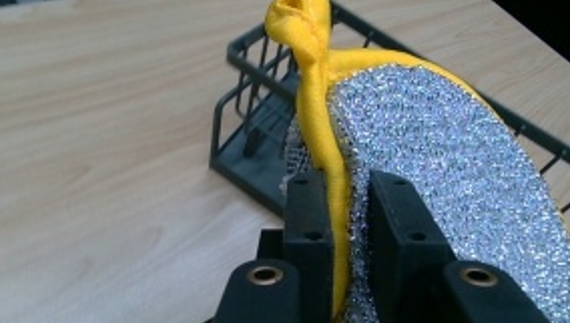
Judge whether point (x=364, y=71) lies more than 300 millimetres away from the camera.
no
From this vantage point, how far off is point (x=233, y=27)?
around 412 millimetres
From the camera, how far is point (x=59, y=221)?
around 263 millimetres
Distance of point (x=225, y=221) from the lens?
around 286 millimetres
How do point (x=546, y=123) and point (x=352, y=243) compare, which is closer to the camera?
point (x=352, y=243)
Quick one: depth of point (x=249, y=225)?
around 289 millimetres
